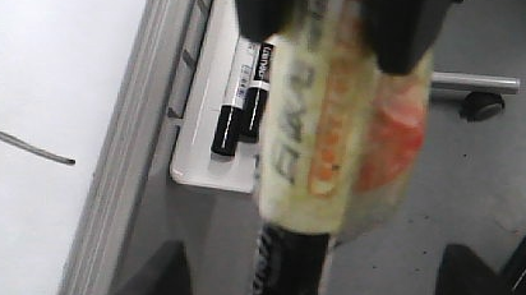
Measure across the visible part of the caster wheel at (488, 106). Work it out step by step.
Actual span: about 7.3 cm
Edge pixels: (461, 106), (504, 106)
Span in the image = 504 - 461 = 43 px
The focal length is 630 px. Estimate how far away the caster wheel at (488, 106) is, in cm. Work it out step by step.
Distance from the camera = focal length * actual span / span in the image = 630 * 7.3 / 43 = 107.0 cm
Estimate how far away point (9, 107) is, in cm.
22.5
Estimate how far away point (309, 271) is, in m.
0.11
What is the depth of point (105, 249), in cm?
23.6
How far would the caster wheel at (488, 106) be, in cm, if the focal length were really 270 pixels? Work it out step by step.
Distance from the camera = focal length * actual span / span in the image = 270 * 7.3 / 43 = 45.8 cm
